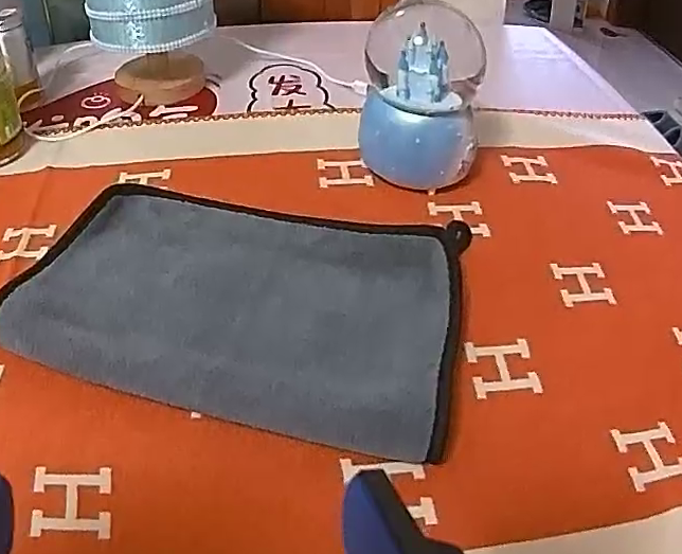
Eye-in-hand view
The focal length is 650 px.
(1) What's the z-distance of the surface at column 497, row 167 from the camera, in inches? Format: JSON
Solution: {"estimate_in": 22.9}
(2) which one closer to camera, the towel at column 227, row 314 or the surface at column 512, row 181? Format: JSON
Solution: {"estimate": "towel at column 227, row 314"}
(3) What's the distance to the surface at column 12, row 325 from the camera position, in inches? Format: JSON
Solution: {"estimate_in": 14.7}
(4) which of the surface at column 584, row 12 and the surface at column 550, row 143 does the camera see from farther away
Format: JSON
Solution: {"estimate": "surface at column 584, row 12"}
